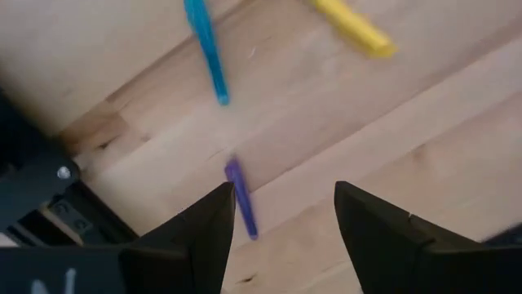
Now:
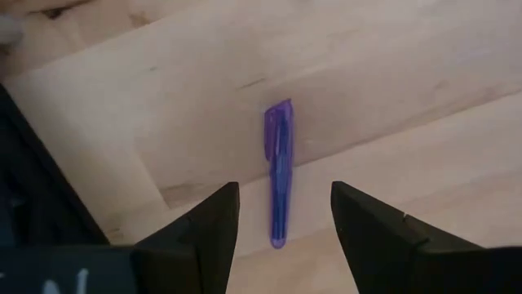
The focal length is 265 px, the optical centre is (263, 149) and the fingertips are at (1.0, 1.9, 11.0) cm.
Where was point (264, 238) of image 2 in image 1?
[246, 235]
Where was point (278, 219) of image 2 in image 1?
[249, 222]
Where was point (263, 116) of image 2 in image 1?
[225, 169]
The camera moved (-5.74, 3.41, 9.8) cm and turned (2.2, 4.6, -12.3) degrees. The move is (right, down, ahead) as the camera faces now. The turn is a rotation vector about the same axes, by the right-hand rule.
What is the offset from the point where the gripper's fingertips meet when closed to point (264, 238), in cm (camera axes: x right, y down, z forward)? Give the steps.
Match in image 1: (246, 235)
Lens distortion: small
With the camera's turn undone = (246, 235) rotated by (-2.2, -4.6, 12.3) degrees = (205, 239)
Parallax in x = 205 - 264 = -59 px
Pixels from centre = 205 - 263 = -58 px
Depth = (focal length * move right - pixels from centre * move ahead) / parallax = (265 * (-5.74) - (-58) * 9.8) / (-59) = (-1521.1 - (-568.4)) / (-59) = -952.7 / (-59) = 16.1 cm
Right of the camera = (x - centre x) * depth / focal length = (264 - 263) * 16.1 / 265 = 0.1 cm
Down from the camera = (y - centre y) * depth / focal length = (238 - 149) * 16.1 / 265 = 5.4 cm
Offset = (right, down, depth) - fingertips = (0.1, 5.4, 16.1) - (1.0, 1.9, 11.0) = (-0.9, 3.5, 5.1) cm
Would closing now pinch that exact spot? no
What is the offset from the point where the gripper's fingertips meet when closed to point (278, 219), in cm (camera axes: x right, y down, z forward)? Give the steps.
Match in image 1: (249, 222)
Lens distortion: small
With the camera's turn undone = (249, 222) rotated by (-2.2, -4.6, 12.3) degrees = (211, 227)
Parallax in x = 211 - 278 = -67 px
Pixels from centre = 211 - 263 = -52 px
Depth = (focal length * move right - pixels from centre * move ahead) / parallax = (265 * (-5.74) - (-52) * 9.8) / (-67) = (-1521.1 - (-509.6)) / (-67) = -1011.5 / (-67) = 15.1 cm
Right of the camera = (x - centre x) * depth / focal length = (278 - 263) * 15.1 / 265 = 0.9 cm
Down from the camera = (y - centre y) * depth / focal length = (219 - 149) * 15.1 / 265 = 4.0 cm
Offset = (right, down, depth) - fingertips = (0.9, 4.0, 15.1) - (1.0, 1.9, 11.0) = (-0.1, 2.1, 4.1) cm
Would closing now pinch that exact spot? no
